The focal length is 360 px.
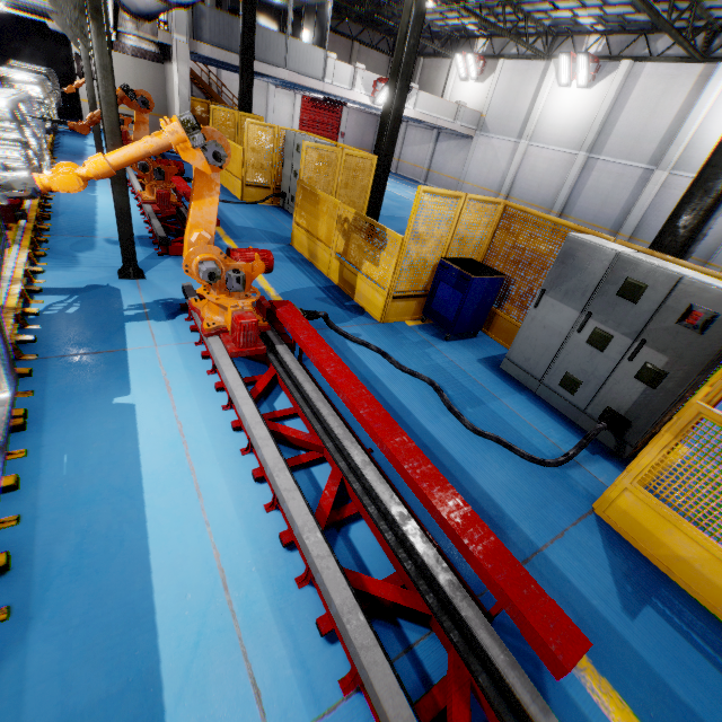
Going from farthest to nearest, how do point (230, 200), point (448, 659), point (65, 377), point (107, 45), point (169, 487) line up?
1. point (230, 200)
2. point (107, 45)
3. point (65, 377)
4. point (169, 487)
5. point (448, 659)

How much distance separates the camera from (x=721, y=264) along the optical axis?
51.0 feet

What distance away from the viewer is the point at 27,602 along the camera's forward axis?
85.5 inches

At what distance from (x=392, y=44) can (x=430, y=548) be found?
127 feet

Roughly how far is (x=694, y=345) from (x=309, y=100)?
109 ft

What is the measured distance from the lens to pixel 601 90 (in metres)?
18.4

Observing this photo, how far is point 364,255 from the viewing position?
21.3ft

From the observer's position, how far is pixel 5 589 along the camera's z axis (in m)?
2.20

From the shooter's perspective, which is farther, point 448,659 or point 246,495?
point 246,495

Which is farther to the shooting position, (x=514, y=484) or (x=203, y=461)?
(x=514, y=484)

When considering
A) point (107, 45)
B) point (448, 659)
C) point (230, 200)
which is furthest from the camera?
point (230, 200)

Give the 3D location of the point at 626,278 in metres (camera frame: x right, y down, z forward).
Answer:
(3.15, -0.98, 4.28)

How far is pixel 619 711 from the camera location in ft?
7.74

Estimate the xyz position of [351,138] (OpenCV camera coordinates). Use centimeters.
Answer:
(-86, -1989, 3222)

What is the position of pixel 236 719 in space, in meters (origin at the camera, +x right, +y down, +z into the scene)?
(-0.68, 1.94, 1.96)

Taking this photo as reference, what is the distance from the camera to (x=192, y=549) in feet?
8.58

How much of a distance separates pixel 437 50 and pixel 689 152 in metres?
17.2

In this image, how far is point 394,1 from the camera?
21094mm

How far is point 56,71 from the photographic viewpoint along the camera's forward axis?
21141mm

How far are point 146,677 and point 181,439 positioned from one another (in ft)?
5.88

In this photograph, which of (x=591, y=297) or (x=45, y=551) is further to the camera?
(x=591, y=297)

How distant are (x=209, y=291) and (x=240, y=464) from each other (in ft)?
7.09

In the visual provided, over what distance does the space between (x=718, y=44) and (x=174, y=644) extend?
25.1 m
